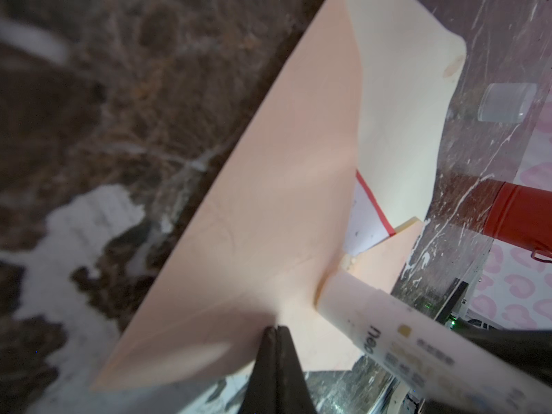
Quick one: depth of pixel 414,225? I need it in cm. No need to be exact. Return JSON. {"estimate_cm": 17}
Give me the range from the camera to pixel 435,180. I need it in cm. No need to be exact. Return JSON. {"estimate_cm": 17}
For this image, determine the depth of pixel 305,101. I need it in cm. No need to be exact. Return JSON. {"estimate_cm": 7}
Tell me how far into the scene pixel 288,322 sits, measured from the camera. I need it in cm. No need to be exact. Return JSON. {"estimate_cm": 10}
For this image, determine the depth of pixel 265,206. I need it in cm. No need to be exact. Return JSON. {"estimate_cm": 7}
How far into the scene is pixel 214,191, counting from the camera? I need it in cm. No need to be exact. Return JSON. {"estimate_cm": 6}
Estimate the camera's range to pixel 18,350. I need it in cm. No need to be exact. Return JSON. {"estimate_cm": 5}
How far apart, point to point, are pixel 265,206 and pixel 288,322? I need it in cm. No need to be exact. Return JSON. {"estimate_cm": 5}
